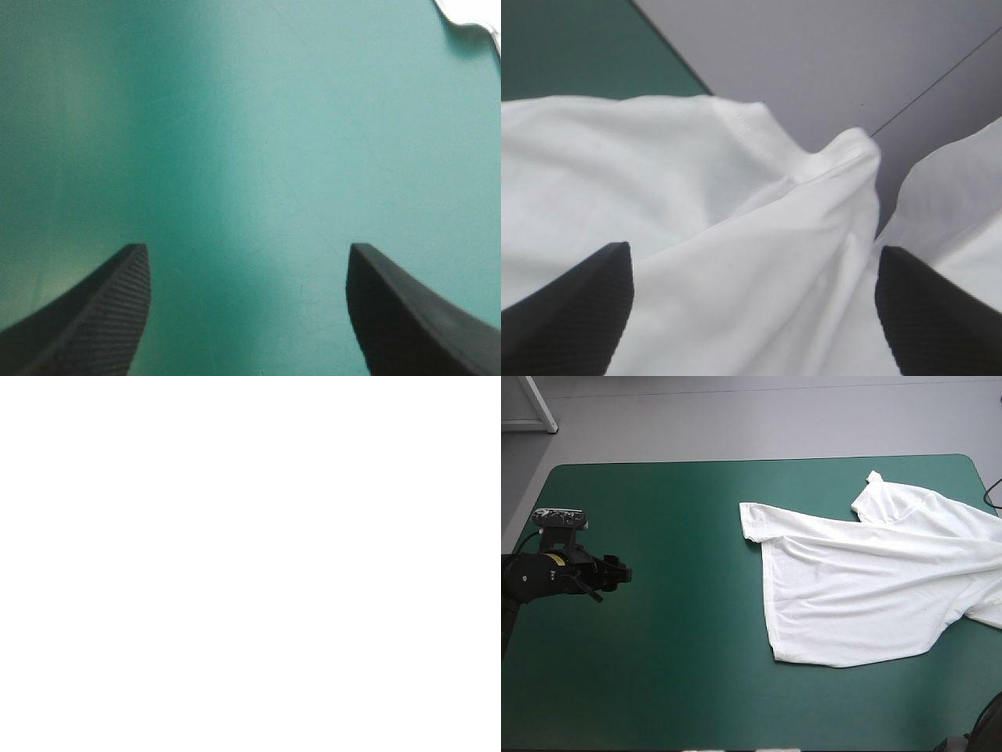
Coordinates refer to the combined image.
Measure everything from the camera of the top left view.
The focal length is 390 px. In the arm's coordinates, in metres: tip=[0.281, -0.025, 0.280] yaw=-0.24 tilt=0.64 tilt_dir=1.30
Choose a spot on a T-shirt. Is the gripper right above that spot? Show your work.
T-shirt: at (469, 19)
Where the gripper would land: (244, 275)
Gap right in the picture ≈ 0.227 m
Gap up in the picture ≈ 0.239 m
Picture right, in the arm's axes = (cos(yaw), sin(yaw)) = (cos(-0.24), sin(-0.24)) = (0.971, -0.238)
Picture up, in the arm's axes = (-sin(yaw), cos(yaw)) = (0.238, 0.971)
Move = gap right × picture right + gap up × picture up = 0.227 × (0.971, -0.238) + 0.239 × (0.238, 0.971) = (0.277, 0.178) m
New position = tip + move = (0.281, -0.025) + (0.277, 0.178) = (0.558, 0.153) m
Length of the move = √(0.277² + 0.178²) = 0.329 m
Lined up (within 0.02 m)? 0.329 ≥ 0.02, so no
